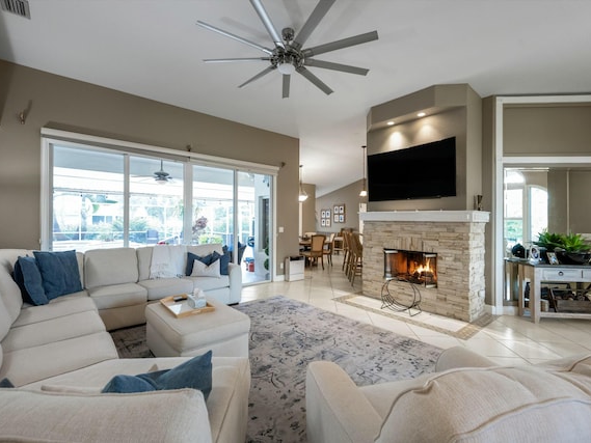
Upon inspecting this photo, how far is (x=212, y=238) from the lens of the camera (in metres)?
5.23

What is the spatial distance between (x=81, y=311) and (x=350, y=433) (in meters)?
2.67

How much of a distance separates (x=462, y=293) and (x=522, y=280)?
3.20 feet

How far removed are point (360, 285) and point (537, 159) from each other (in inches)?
139

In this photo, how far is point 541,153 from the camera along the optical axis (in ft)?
13.3

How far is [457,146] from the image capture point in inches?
152

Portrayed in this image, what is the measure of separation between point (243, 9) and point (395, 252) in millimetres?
3886

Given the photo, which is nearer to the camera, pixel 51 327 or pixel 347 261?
pixel 51 327

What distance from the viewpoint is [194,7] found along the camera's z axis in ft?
8.12

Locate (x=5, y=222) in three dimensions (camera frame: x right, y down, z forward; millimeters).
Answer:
(-3674, 12, 3308)

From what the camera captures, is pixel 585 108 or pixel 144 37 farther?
pixel 585 108

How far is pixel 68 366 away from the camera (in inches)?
61.2

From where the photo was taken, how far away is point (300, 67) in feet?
8.74

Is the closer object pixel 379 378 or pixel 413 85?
pixel 379 378

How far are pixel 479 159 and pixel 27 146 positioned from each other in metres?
6.30

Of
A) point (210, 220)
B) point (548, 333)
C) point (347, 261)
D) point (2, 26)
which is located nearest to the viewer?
point (2, 26)

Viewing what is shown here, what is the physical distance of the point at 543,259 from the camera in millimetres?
3800

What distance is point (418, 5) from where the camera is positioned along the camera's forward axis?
2.43 metres

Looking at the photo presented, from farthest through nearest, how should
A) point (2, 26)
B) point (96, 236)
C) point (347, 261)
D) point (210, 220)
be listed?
point (347, 261) > point (210, 220) > point (96, 236) > point (2, 26)

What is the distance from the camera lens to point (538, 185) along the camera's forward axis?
13.5 feet

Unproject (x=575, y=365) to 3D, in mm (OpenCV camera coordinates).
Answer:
(727, 375, 713)

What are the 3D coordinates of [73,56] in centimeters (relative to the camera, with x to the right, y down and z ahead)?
(-273, -202, 322)

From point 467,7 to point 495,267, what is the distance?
132 inches
